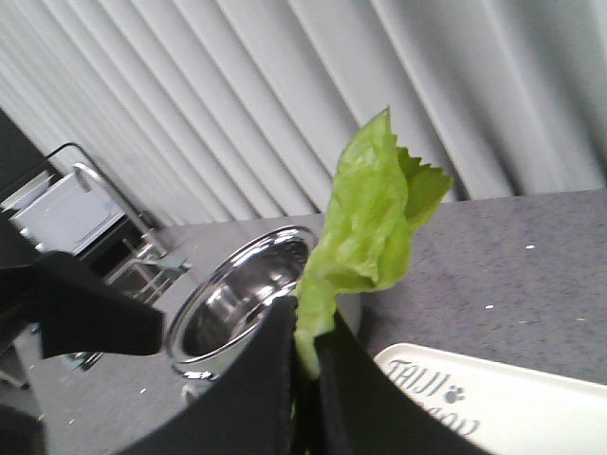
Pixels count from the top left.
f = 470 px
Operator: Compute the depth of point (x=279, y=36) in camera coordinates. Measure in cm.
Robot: 77.1
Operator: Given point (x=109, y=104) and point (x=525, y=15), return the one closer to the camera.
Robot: point (x=525, y=15)
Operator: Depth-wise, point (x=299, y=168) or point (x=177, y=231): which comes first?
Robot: point (x=299, y=168)
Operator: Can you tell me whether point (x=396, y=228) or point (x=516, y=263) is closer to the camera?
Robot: point (x=396, y=228)
